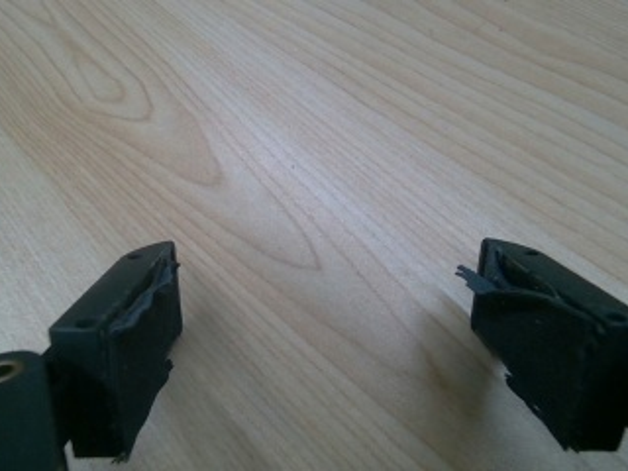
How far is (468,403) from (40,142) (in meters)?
0.14

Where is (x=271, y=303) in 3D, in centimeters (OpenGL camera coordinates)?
(-1.1, -1.7, -10.7)

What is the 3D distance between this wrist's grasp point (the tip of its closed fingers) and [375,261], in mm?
13

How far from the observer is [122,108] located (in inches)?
5.44

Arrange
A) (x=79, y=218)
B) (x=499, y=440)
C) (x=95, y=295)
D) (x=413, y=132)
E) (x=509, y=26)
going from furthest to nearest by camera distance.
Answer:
(x=509, y=26), (x=413, y=132), (x=79, y=218), (x=499, y=440), (x=95, y=295)

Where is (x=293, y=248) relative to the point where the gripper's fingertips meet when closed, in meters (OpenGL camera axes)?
(-0.008, 0.003, -0.002)

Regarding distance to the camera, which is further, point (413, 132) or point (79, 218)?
point (413, 132)

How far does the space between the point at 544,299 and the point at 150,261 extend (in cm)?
6.8

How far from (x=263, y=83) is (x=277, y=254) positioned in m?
0.07

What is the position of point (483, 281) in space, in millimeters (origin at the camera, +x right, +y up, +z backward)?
(34, -9, -87)

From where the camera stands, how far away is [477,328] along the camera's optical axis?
0.10 m

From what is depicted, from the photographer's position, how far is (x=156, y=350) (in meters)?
0.07

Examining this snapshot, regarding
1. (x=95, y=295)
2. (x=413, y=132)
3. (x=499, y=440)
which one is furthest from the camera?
(x=413, y=132)

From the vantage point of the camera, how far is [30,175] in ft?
0.40

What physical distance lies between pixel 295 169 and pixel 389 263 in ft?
0.13

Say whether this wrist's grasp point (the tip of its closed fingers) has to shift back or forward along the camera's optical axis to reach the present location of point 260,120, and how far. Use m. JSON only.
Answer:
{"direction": "forward", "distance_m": 0.025}

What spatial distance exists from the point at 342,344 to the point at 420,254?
1.30 inches

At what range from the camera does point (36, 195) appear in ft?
0.39

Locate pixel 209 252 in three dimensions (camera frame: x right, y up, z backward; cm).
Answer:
(-2.8, -0.4, -11.3)

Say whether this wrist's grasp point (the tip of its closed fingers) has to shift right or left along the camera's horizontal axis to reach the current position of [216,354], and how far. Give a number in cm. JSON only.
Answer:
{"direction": "left", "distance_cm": 2.6}

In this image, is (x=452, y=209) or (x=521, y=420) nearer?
(x=521, y=420)

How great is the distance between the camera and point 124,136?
0.433 feet

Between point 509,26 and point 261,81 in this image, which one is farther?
point 509,26

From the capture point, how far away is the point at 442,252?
11.6 cm

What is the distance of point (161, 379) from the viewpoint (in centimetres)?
8.7

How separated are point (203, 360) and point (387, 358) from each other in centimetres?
4.3

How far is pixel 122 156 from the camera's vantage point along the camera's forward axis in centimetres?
12.8
